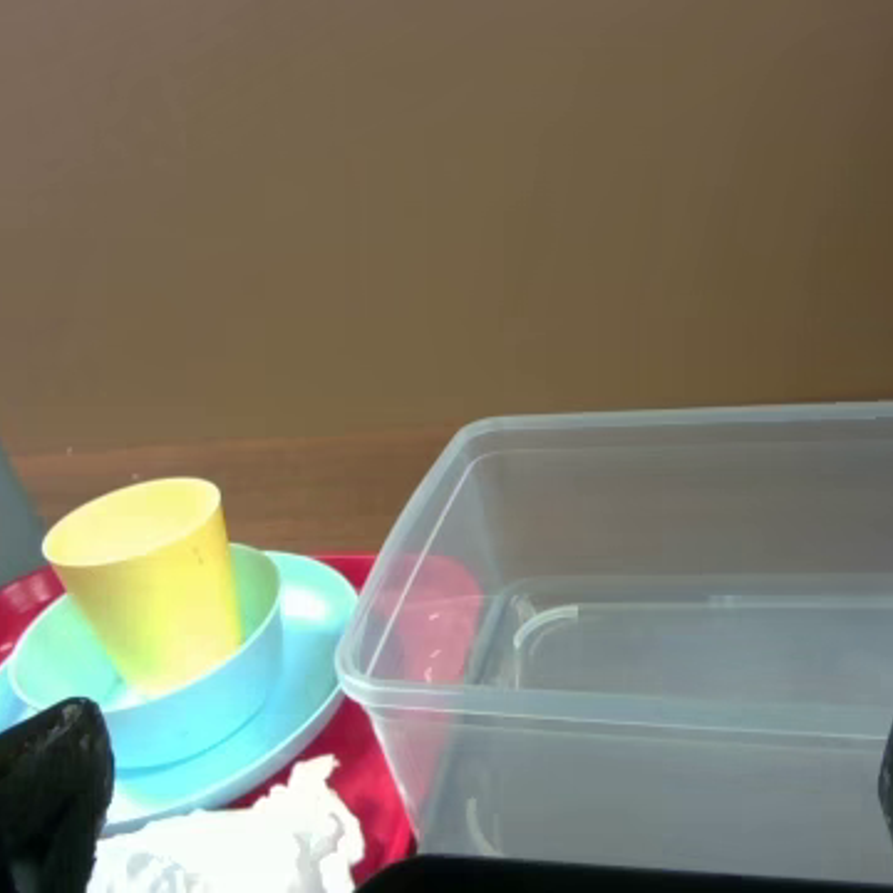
| sideways offset of the blue plate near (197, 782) from fingertips (millimetres) | left: 121 |
| the cup near (137, 546) horizontal side vs hand | left |
| end effector to the blue plate axial (millimetres) | 164 |
| sensor-to-cup near (137, 546) distance (millimetres) | 355 |
